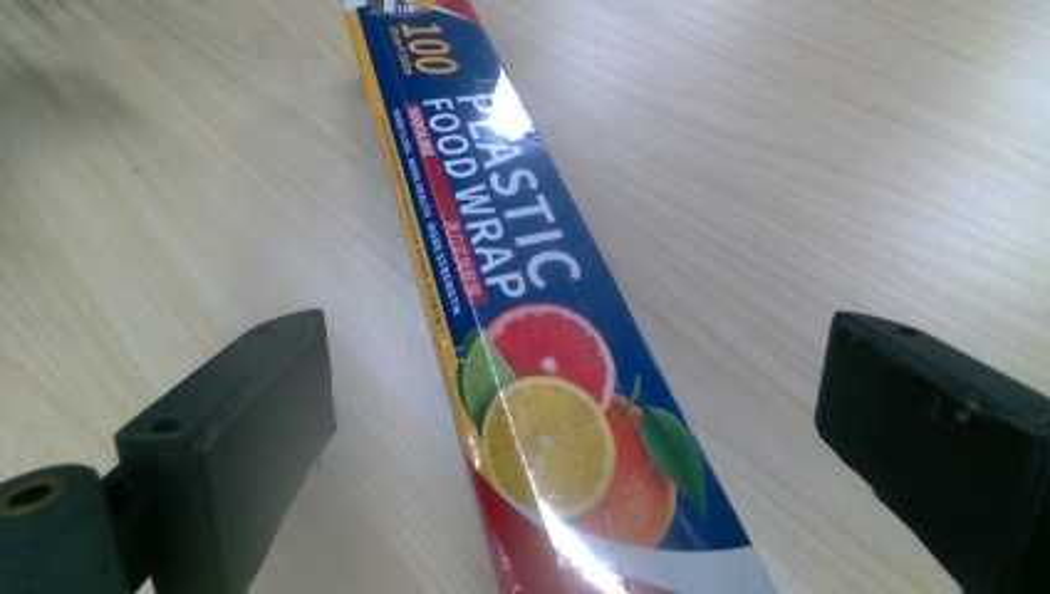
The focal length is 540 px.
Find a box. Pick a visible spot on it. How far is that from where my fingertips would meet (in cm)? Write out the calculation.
Where the fingertips would meet: at (566, 327), depth ≈ 11.2 cm
Box: at (610, 518), depth ≈ 11.1 cm
Forward = object depth - fingertip depth = 11.1 - 11.2 = -0.1 cm
Right of the fingertips ≈ 0.9 cm
Down from the fingertips ≈ 3.9 cm
Straight-line distance = sqrt(forward^2 + right^2 + down^2) = sqrt((-0.1)^2 + 0.9^2 + 3.9^2) = 4.0 cm
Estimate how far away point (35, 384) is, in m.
0.19
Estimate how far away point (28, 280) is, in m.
0.21
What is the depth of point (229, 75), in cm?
28.8
